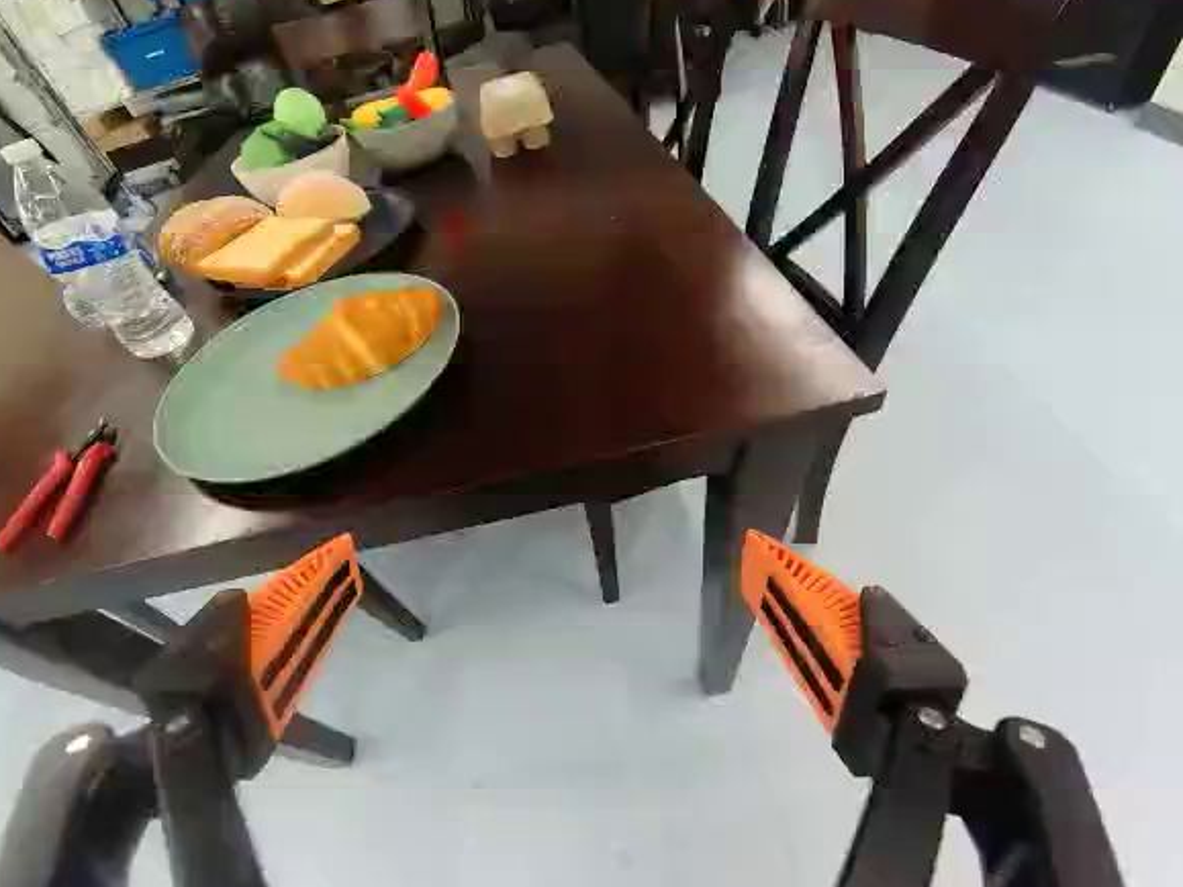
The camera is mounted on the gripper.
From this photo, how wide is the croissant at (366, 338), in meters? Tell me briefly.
In reality, the croissant at (366, 338) is 0.059m wide.
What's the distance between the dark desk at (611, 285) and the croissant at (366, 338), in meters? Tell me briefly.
The real-world distance between the dark desk at (611, 285) and the croissant at (366, 338) is approximately 0.204m.
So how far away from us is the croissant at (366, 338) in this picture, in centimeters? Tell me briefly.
The camera is separated from the croissant at (366, 338) by 36.5cm.
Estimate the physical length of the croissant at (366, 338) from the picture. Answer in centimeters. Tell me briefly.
Tip to tip, the croissant at (366, 338) measures about 13.5cm.
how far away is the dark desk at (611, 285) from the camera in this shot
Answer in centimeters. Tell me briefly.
The range from the camera to the dark desk at (611, 285) is 41.6cm.
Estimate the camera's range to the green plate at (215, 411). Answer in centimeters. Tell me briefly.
The camera sees the green plate at (215, 411) at a depth of 38.0cm.
